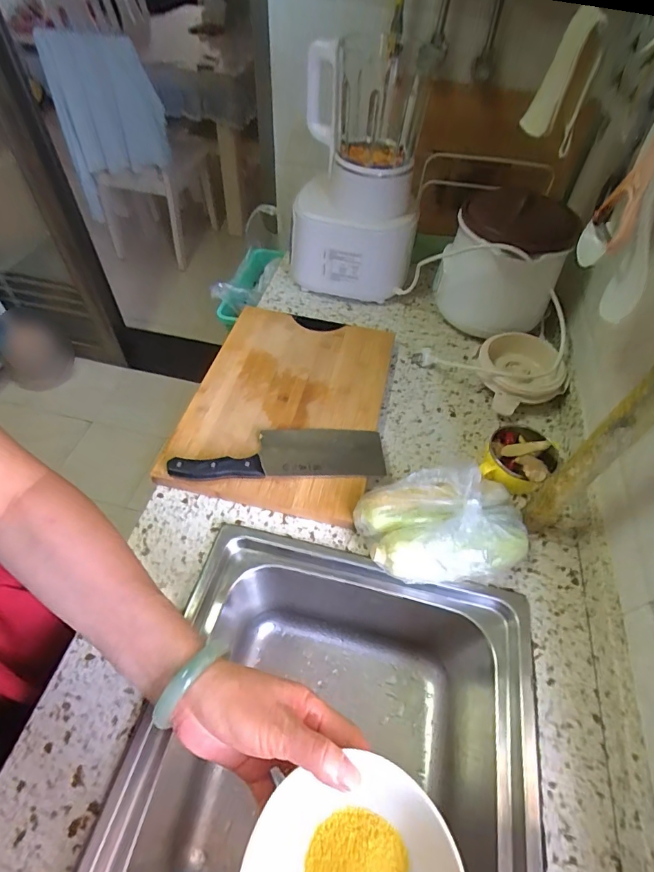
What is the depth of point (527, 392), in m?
0.706
